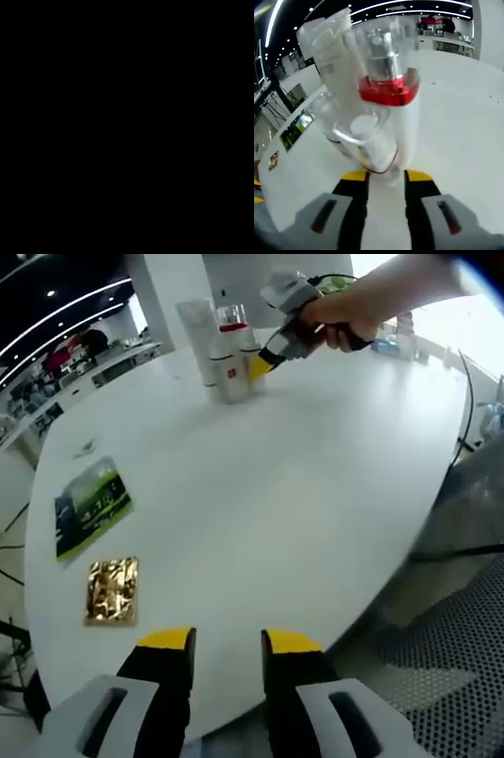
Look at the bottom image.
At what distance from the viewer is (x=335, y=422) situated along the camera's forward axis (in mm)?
272

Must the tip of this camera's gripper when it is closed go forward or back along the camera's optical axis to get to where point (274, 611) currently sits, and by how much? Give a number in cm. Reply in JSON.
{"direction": "forward", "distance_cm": 2.2}

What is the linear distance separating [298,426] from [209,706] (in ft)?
0.996

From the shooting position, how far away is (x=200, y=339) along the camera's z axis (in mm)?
249

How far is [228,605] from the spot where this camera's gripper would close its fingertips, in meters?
0.028

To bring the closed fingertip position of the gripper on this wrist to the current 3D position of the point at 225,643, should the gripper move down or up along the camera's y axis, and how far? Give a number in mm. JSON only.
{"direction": "down", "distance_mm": 30}

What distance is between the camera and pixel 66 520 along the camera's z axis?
0.704 ft

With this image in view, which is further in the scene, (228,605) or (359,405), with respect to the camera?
(359,405)

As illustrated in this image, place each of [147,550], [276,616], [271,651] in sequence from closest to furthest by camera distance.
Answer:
1. [271,651]
2. [276,616]
3. [147,550]

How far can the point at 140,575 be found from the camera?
0.541 feet

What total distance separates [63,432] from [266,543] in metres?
0.703

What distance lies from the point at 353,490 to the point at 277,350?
8.10 inches

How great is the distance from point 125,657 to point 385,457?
0.326m

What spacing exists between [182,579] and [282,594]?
76 millimetres

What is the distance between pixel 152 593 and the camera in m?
0.154

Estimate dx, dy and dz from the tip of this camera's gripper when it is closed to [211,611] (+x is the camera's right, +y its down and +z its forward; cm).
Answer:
(-1.3, 1.2, 2.5)

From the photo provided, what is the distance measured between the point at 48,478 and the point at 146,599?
390mm

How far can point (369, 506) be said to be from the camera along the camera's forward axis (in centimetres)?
18.5

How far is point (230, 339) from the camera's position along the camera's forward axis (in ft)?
0.896

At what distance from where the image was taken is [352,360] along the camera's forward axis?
489 mm

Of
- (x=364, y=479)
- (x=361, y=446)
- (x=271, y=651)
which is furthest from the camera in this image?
(x=361, y=446)

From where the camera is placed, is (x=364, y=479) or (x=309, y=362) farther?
(x=309, y=362)

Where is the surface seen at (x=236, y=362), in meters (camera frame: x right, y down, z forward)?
(-0.018, -0.216, 0.282)

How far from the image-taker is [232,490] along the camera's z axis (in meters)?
0.211

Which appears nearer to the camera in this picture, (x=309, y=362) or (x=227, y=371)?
(x=227, y=371)

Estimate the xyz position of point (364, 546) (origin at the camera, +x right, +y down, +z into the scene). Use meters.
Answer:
(0.092, 0.030, 0.162)

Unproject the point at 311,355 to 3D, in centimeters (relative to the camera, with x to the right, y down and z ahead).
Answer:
(17.9, -43.5, 51.6)
